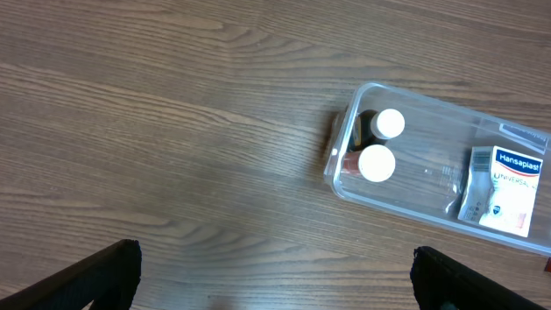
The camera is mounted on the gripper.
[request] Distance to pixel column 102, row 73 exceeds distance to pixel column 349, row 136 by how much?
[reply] approximately 56 millimetres
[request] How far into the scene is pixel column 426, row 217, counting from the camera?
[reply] approximately 371 millimetres
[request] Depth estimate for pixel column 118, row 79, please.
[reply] approximately 390 millimetres
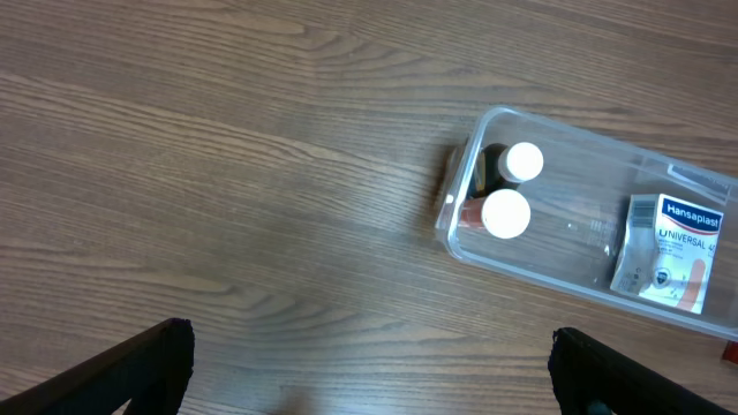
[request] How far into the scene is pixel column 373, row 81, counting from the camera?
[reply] approximately 402 millimetres
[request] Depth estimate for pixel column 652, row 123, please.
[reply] approximately 423 millimetres
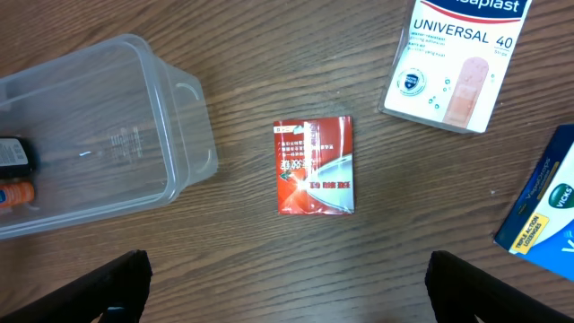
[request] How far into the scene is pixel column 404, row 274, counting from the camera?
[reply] approximately 280 millimetres
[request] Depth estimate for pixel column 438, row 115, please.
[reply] approximately 229 millimetres
